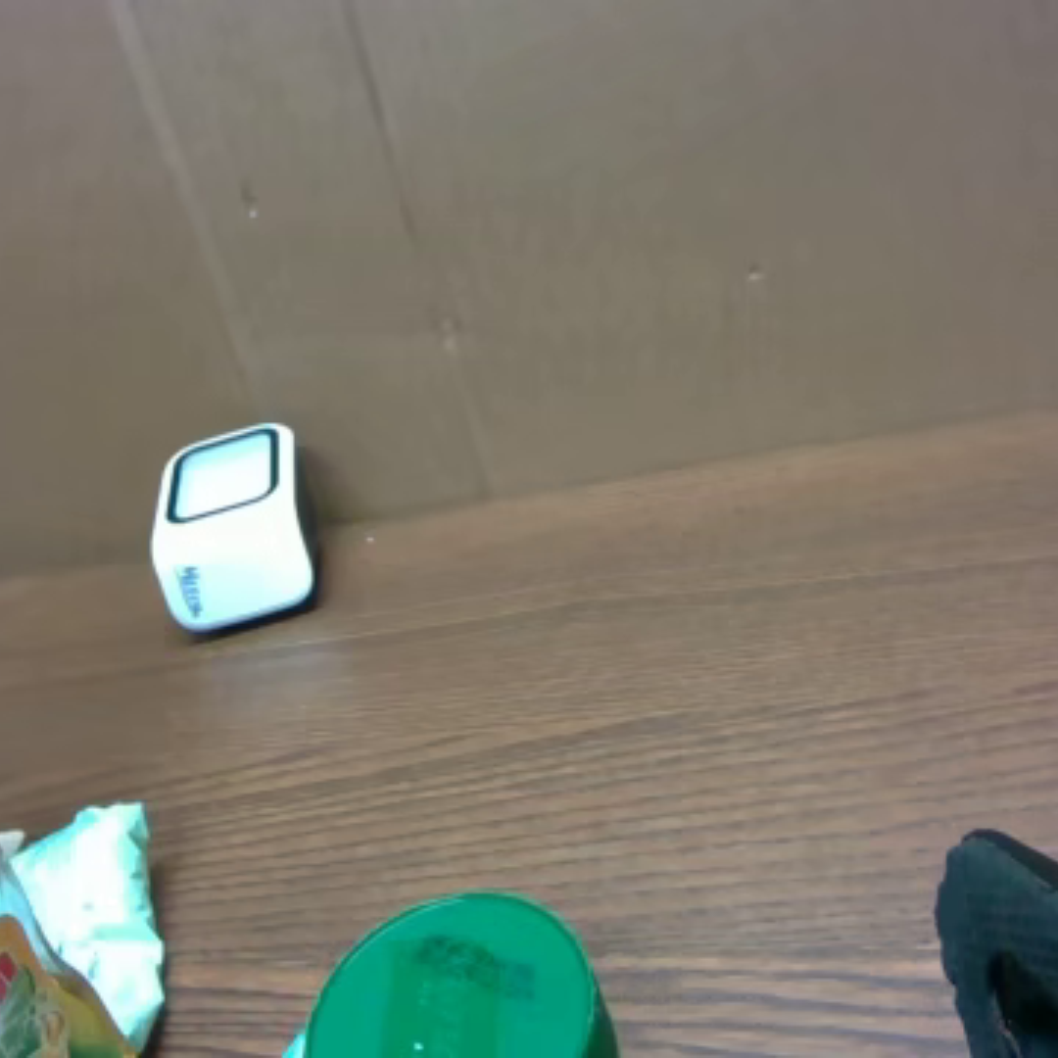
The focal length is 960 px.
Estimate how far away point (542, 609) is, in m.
0.510
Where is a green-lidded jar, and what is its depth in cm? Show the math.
Position in the image: (465, 983)
Edge pixels: (330, 975), (595, 975)
Span in pixels = 595 - 330 = 265 px
Real span ≈ 6.2 cm
Depth = focal length × real span / span in pixels = 960 × 6.2 / 265 = 22.5 cm
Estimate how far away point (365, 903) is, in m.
0.351
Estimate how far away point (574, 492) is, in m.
0.634
